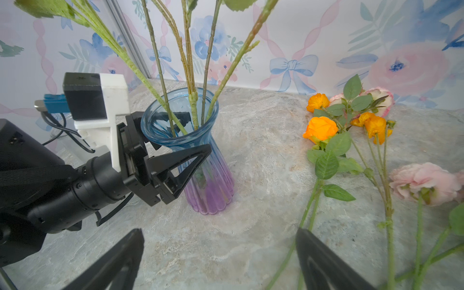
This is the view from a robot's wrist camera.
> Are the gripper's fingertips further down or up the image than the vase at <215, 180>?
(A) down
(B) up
(A) down
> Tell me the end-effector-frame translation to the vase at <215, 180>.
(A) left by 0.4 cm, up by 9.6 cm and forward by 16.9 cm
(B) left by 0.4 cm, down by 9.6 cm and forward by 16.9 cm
(B) left by 0.4 cm, down by 9.6 cm and forward by 16.9 cm
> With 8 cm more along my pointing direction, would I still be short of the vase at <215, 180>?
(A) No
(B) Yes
(B) Yes
